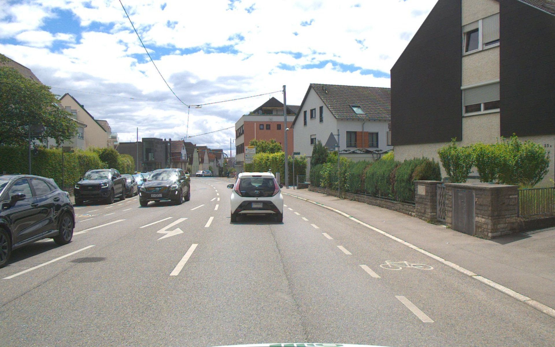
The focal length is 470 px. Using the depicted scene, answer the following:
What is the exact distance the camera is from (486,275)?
7034 mm

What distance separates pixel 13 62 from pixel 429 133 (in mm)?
23675

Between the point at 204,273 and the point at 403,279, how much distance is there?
2957 millimetres

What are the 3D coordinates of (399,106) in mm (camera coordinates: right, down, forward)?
(6734, -3508, 26751)

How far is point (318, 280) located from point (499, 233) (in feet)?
18.9

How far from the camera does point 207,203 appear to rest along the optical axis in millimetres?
22596

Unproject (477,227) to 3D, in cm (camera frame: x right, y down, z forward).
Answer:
(463, 128, 1103)

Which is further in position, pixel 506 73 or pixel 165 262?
pixel 506 73

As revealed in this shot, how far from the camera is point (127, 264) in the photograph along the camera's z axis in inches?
305

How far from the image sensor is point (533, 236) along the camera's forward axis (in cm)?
1017

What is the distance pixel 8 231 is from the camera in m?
7.96

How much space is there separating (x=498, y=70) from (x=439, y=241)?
13.3 meters

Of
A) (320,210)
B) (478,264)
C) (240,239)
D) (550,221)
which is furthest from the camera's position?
(320,210)

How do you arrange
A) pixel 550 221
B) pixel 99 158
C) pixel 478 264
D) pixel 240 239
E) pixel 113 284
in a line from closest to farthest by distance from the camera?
pixel 113 284 → pixel 478 264 → pixel 240 239 → pixel 550 221 → pixel 99 158

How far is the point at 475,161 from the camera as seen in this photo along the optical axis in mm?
15541

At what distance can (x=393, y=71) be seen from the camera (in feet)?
89.4

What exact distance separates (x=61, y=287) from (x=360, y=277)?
164 inches

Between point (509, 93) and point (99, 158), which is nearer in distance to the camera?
point (509, 93)

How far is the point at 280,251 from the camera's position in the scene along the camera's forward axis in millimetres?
8972

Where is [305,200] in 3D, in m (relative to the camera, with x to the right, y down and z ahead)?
(1.23, 1.51, 24.78)

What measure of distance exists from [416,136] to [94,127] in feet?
197

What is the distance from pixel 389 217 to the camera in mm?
15089

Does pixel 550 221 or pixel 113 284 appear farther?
pixel 550 221
